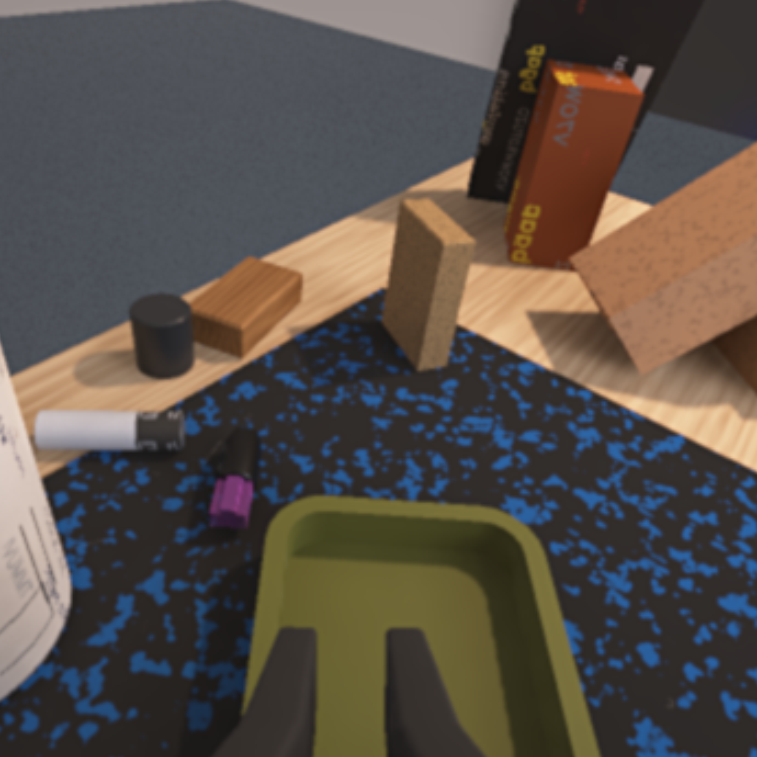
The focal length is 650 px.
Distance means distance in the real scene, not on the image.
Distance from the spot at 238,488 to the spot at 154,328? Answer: ~8.2 centimeters
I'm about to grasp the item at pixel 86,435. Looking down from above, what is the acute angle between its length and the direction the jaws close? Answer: ~6°
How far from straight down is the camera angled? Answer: ~53°
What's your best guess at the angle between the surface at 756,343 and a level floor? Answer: ~90°
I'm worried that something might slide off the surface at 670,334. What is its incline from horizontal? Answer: ~90°
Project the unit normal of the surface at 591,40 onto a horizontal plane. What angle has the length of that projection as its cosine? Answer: ~21°
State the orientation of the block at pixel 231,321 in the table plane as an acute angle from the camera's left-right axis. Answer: ~68°
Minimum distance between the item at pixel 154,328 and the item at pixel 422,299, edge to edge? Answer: ~9.4 centimeters
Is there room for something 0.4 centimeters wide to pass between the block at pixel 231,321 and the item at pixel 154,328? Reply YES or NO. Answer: YES
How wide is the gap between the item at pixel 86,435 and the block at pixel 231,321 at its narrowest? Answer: ~5.1 centimeters
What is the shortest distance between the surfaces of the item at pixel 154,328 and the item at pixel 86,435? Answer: ~3.1 centimeters
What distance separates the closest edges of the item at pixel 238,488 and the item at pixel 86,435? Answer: ~1.6 centimeters
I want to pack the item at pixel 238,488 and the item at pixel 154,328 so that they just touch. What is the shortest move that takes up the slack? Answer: ~5.0 centimeters
